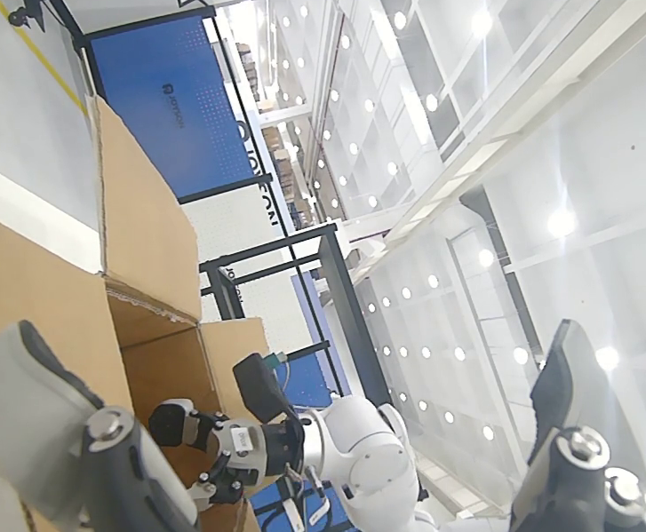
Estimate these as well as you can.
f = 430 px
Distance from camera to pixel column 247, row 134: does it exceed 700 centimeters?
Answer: no
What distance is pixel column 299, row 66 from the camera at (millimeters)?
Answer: Maybe 6170 millimeters.
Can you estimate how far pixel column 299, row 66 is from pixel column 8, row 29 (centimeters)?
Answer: It comes to 436.3 centimeters.
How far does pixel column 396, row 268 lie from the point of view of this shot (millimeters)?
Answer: It's 7248 millimeters away.
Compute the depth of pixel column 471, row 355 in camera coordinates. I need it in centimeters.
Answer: Approximately 662.3 centimeters.
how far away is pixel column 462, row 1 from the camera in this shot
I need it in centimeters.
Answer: About 505.6 centimeters from the camera.
